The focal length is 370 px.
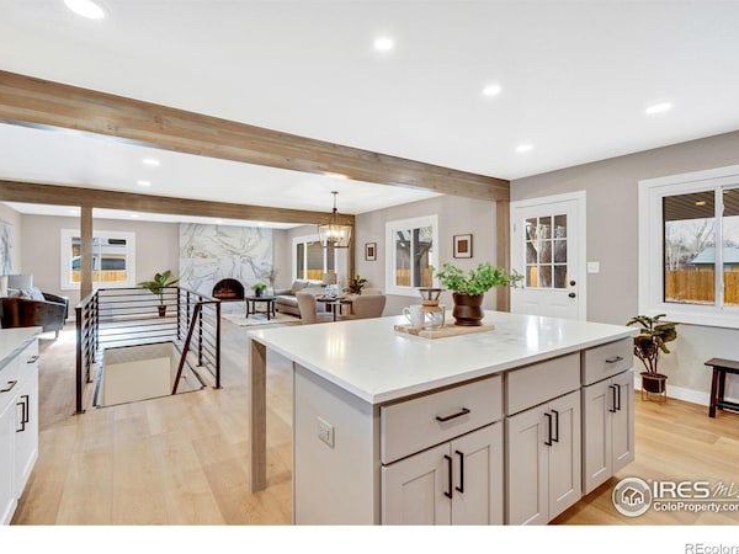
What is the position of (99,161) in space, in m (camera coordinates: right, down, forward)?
(-2.99, -1.27, 4.14)

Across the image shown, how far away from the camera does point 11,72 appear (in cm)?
221

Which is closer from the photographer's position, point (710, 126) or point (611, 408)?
point (611, 408)

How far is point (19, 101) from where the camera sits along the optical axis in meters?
2.24

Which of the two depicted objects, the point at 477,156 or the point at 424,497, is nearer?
the point at 424,497

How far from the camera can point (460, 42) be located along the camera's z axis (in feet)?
6.40

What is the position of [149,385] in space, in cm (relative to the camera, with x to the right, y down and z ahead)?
(-318, 158, 542)

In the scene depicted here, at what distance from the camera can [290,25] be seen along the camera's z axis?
5.97ft

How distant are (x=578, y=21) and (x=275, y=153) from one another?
7.57 ft

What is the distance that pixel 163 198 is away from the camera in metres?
6.18

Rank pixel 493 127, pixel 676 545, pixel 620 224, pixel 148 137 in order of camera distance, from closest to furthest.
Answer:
pixel 676 545, pixel 148 137, pixel 493 127, pixel 620 224

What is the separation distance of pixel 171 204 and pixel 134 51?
4701mm

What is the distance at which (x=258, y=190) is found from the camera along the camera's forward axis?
5.64 meters

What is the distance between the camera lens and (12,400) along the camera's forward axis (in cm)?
173

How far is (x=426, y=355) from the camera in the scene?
154cm

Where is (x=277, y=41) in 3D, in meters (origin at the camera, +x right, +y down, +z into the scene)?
(-0.48, -1.23, 1.95)

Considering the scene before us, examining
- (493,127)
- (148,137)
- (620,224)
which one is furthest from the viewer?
(620,224)

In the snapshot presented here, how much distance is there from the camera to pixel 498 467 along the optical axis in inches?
56.3

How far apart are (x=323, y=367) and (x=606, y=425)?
1.57 meters

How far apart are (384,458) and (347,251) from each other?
278 inches

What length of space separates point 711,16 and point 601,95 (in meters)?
0.75

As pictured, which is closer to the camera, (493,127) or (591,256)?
(493,127)

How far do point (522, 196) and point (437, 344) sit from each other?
3.62 m
